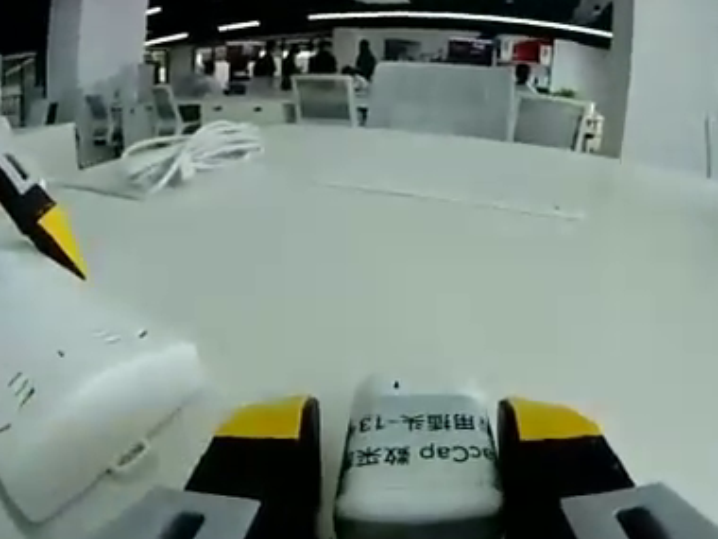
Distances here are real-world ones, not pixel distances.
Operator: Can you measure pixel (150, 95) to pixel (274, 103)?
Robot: My estimate is 1565 mm.
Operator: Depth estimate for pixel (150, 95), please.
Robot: Around 3146 mm.
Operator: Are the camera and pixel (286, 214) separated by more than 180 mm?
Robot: Yes.
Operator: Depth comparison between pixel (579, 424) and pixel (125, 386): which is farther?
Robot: The farther one is pixel (125, 386).
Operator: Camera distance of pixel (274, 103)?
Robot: Pixel (274, 103) sits about 2602 mm away.
